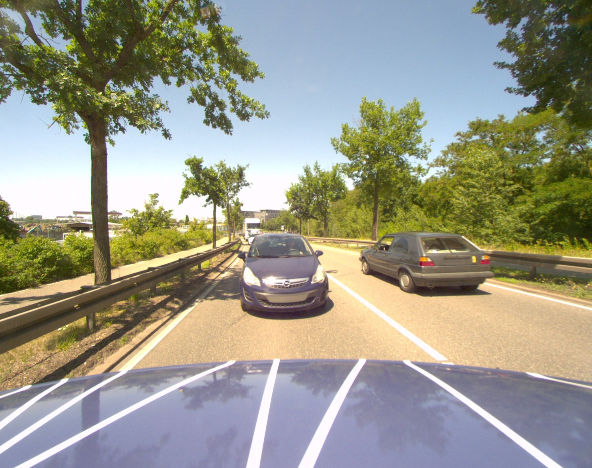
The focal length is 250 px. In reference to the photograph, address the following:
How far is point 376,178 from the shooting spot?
54.7ft

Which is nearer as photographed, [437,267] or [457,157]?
[437,267]

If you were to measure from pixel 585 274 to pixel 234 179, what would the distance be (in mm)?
26401

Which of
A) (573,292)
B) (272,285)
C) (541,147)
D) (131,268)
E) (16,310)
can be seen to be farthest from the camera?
(541,147)

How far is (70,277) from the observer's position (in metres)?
7.29

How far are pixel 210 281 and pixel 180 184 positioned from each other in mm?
10956

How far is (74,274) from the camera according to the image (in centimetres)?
764

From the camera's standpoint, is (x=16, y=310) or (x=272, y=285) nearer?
(x=272, y=285)

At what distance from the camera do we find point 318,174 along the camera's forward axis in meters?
28.7

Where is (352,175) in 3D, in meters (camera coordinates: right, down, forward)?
(3.59, -3.81, 16.94)

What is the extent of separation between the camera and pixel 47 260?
662 centimetres

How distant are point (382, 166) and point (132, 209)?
19621mm

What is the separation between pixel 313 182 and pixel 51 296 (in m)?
24.1

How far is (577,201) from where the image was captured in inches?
625

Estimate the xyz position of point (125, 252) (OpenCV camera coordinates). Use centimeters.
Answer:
(-832, 89, 1165)

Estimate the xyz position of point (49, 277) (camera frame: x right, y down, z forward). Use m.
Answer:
(-7.16, 1.27, 6.79)

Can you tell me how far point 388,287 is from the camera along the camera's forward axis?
727cm

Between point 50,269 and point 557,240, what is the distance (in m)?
27.1

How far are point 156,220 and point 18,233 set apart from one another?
32.4ft

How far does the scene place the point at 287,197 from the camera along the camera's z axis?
41.3m

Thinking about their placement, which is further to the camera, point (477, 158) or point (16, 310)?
point (477, 158)

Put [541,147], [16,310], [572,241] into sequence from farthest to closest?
[541,147] > [572,241] > [16,310]

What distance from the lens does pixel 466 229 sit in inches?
738
